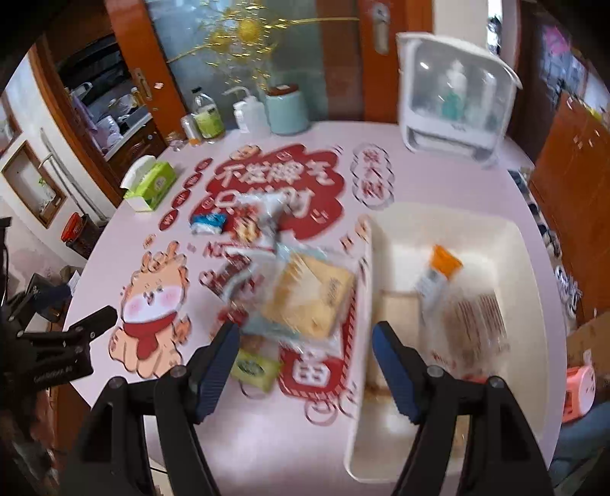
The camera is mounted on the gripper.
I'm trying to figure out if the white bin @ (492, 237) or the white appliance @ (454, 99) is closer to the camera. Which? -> white bin
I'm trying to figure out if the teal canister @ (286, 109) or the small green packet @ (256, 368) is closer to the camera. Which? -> small green packet
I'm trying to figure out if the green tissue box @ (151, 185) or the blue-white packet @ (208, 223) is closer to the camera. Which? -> blue-white packet
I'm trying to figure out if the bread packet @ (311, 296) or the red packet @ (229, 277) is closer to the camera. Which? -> bread packet
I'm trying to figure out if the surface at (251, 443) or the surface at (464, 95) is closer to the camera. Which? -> surface at (251, 443)
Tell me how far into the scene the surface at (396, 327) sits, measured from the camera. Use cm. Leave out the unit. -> 24.6
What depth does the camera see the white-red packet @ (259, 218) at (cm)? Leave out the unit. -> 35.8
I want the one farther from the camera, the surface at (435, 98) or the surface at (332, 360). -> surface at (435, 98)
